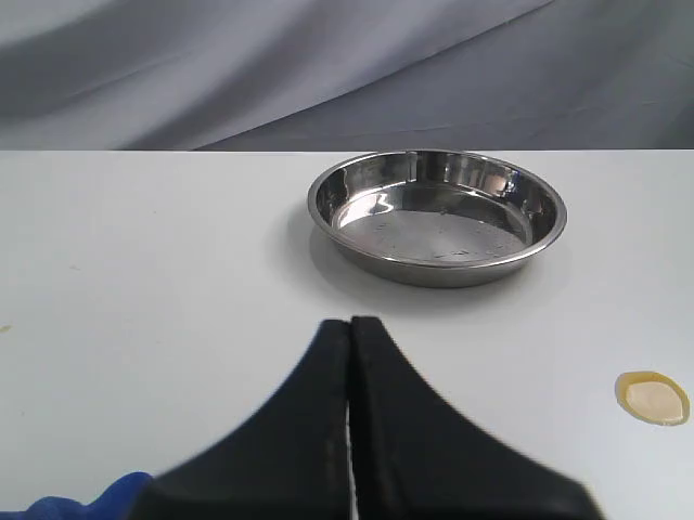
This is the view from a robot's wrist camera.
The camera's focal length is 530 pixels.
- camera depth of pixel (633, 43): 110cm
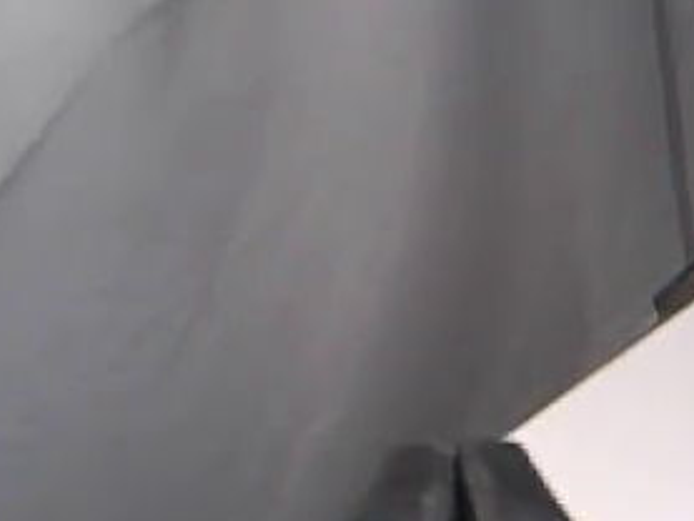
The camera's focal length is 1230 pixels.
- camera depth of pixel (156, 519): 125cm
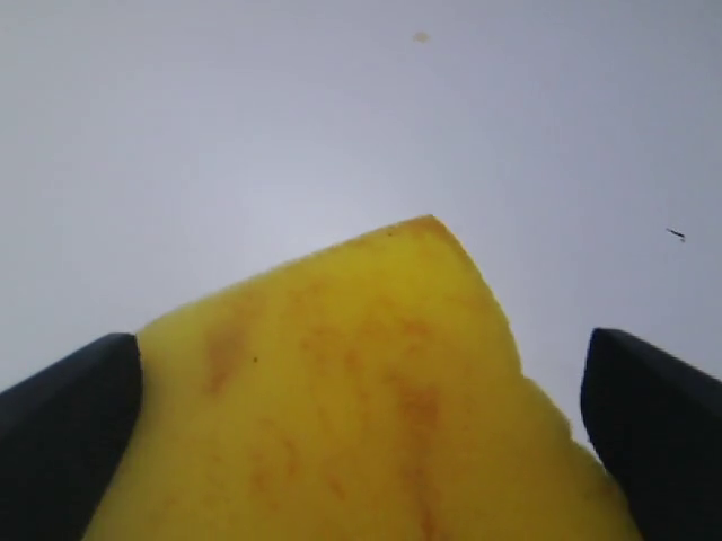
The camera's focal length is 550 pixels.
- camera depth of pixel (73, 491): 10cm
